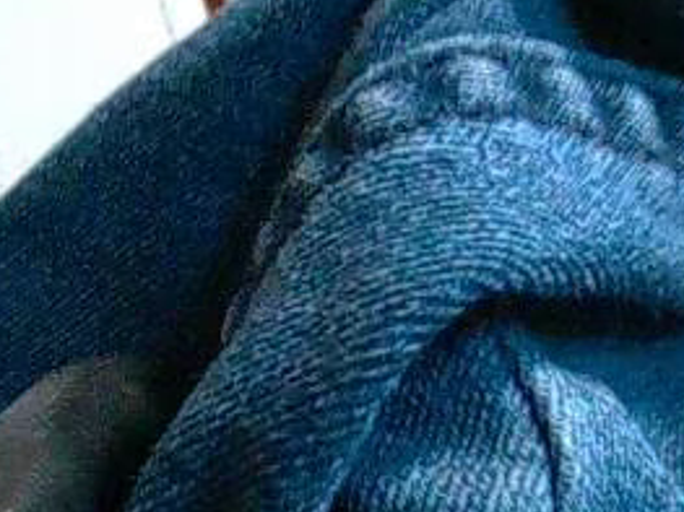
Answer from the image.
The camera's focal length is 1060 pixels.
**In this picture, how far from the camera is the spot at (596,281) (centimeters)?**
It's roughly 7 cm from the lens.

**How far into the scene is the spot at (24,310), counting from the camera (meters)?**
Approximately 0.11 m.

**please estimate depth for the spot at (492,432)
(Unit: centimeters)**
7 cm.

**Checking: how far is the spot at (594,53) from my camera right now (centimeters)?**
Roughly 8 cm from the viewpoint.

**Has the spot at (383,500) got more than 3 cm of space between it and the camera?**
Yes

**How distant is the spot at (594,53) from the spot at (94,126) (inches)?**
It comes to 2 in.

